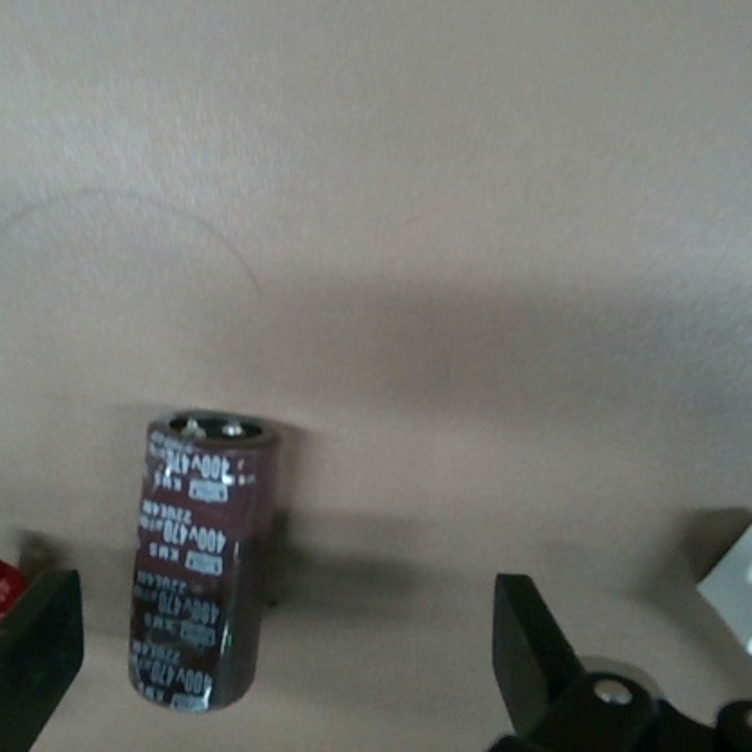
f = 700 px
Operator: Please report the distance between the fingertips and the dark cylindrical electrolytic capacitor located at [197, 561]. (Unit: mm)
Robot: 29
